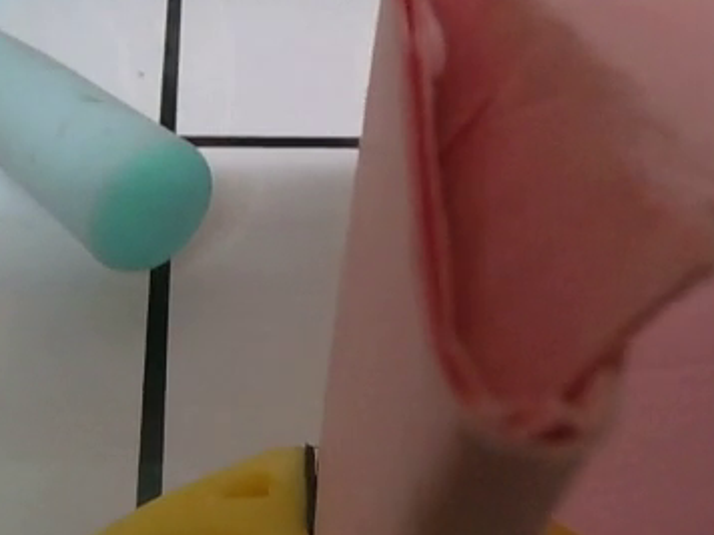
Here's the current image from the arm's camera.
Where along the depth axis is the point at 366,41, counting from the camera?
Roughly 8.4 in.
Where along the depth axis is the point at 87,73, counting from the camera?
Roughly 7.5 in.
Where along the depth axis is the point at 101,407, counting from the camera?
Roughly 5.3 in.
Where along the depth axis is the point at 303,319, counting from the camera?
Roughly 6.0 in.
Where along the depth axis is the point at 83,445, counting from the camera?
Roughly 5.1 in.
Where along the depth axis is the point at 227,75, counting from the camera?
Roughly 7.7 in.
